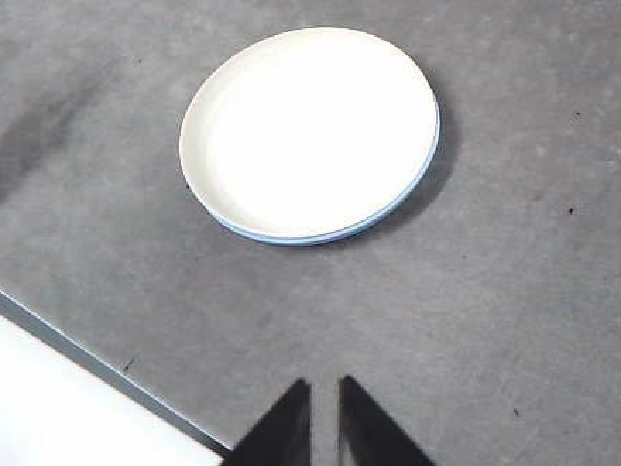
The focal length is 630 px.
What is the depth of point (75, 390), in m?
0.46
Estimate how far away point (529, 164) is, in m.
0.47
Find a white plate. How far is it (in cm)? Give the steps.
Position in the image: (308, 136)
Opposite edges: (196, 193), (424, 78)
Apparent size = √((424 − 196)² + (193 − 78)²) = 255 px
Physical size ≈ 19.8 cm
Distance = focal length × physical size / apparent size = 630 × 19.8 / 255 = 48.9 cm
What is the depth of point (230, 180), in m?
0.51
